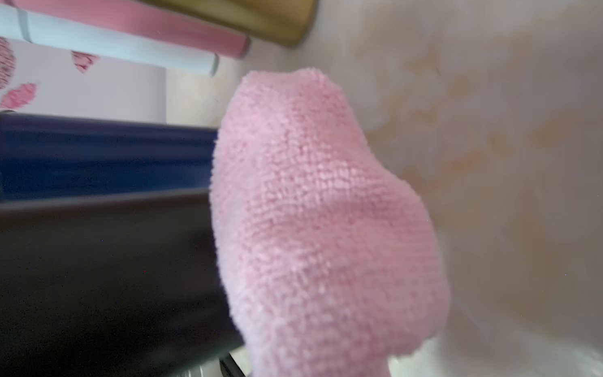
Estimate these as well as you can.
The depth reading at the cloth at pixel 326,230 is 6 centimeters.
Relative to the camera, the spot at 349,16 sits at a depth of 18 centimeters.
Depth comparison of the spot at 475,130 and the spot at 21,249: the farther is the spot at 475,130.
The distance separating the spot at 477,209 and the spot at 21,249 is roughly 16 centimeters.
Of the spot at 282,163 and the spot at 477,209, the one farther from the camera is the spot at 477,209.
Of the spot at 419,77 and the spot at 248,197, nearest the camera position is the spot at 248,197.
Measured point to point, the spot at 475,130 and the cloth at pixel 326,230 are 11 centimeters apart.
